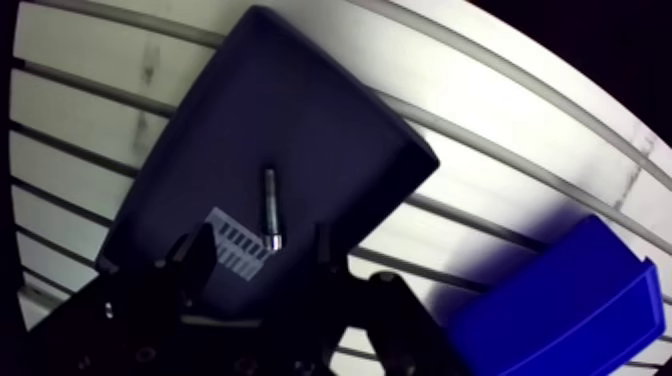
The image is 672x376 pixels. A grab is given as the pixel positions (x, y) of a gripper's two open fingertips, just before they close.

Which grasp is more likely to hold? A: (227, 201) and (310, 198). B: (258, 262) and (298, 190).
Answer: A

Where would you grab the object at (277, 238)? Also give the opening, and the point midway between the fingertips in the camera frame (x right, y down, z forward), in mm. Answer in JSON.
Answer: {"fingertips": [[242, 209], [298, 209]], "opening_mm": 35, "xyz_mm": [-38, 7, 233]}

